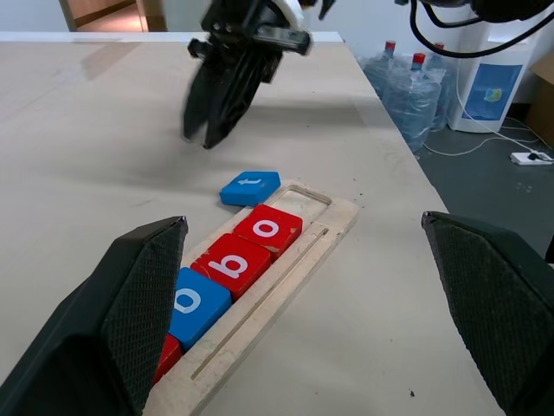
- Quick check: width of the blue block at (251, 188), in centimeters?
- Close to 3.5 cm.
- Depth estimate for the blue block at (251, 188), please. (Unit: centimeters)
- Maybe 21.7 cm.
